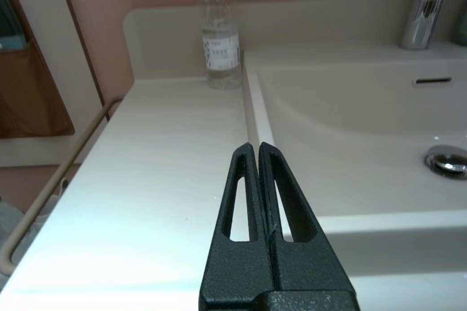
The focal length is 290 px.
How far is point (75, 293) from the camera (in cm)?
23.3
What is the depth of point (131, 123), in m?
0.456
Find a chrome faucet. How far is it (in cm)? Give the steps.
Position in the image: (414, 37)
Endpoints: (407, 19), (433, 27)
Size in pixels = sqrt((433 - 407)**2 + (27 - 19)**2) = 27 px
Real size ~ 4.8 cm
Depth = focal length * real size / size in pixels = 290 * 4.8 / 27 = 51.6 cm
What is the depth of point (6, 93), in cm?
57.0
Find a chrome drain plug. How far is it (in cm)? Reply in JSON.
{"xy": [452, 162], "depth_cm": 42.4}
